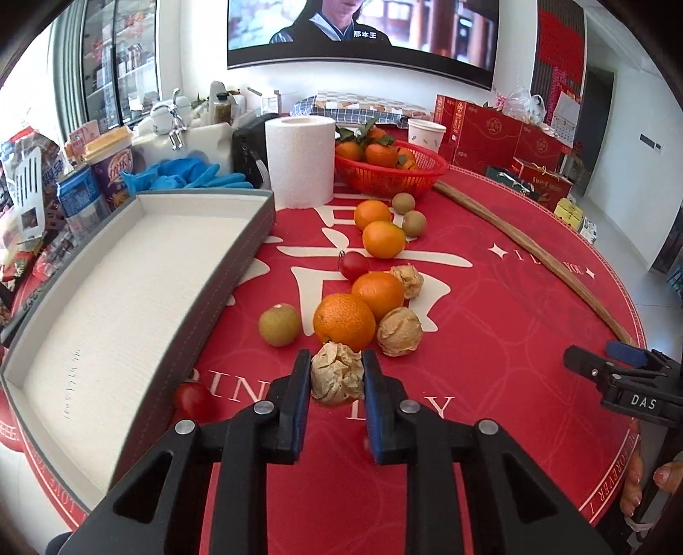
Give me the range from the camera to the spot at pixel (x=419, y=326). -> Looks like 6.0 inches.
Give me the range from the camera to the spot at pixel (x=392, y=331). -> Looks like 5.9 inches.
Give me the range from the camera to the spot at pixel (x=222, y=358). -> Looks like 6.2 inches.
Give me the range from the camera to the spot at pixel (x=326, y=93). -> Looks like 54.1 inches.
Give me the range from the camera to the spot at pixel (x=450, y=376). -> Looks like 6.0 inches.
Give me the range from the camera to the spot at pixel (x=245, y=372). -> Looks like 5.9 inches.
